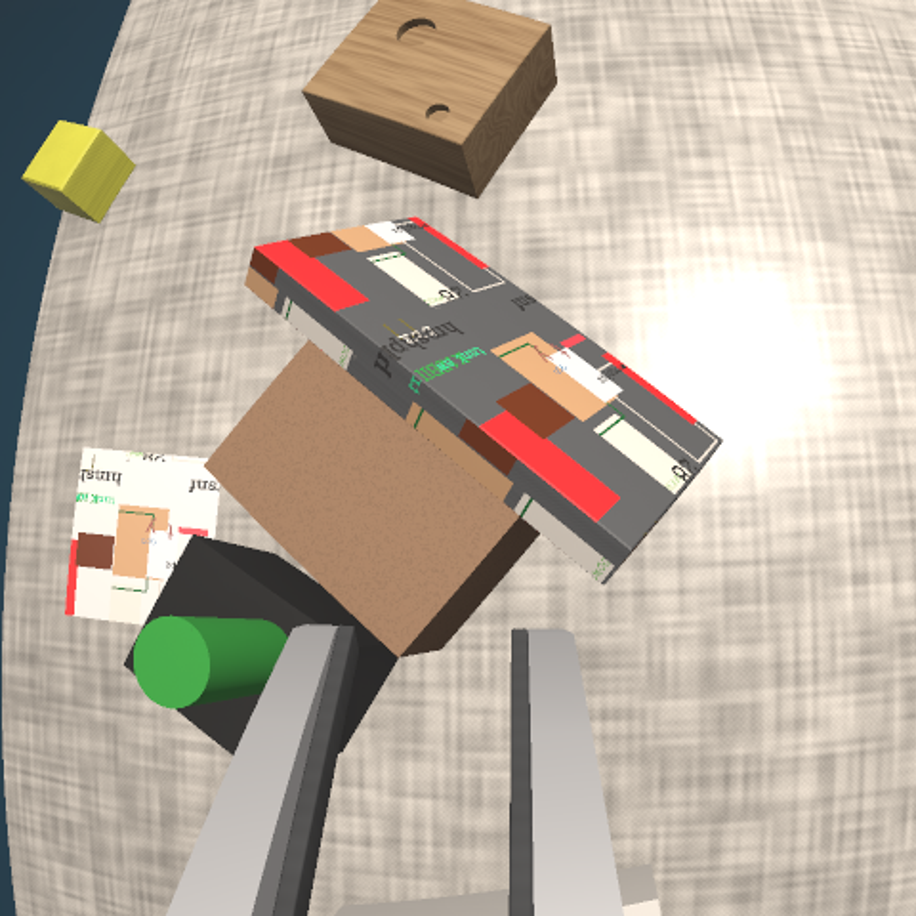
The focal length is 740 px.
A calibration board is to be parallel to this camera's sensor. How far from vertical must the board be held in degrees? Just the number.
74
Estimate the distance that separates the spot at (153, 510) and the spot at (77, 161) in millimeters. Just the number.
189
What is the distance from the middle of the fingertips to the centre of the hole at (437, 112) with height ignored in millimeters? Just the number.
209
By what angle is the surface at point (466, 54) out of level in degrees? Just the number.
0
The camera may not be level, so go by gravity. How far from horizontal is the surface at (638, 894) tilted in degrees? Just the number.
89
